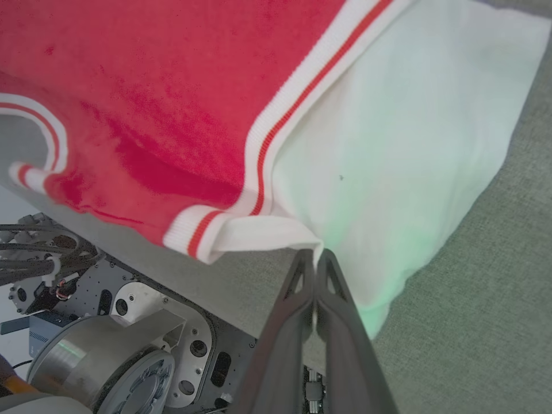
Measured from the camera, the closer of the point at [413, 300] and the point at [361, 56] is the point at [361, 56].
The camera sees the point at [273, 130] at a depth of 11.3 centimeters.
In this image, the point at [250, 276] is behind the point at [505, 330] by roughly 4.5 centimeters.
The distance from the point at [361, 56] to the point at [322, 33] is 1.7 centimeters.
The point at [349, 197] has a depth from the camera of 10.7 centimeters.
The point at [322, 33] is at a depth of 10.3 centimeters.
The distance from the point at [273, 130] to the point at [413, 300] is 9.5 centimeters.
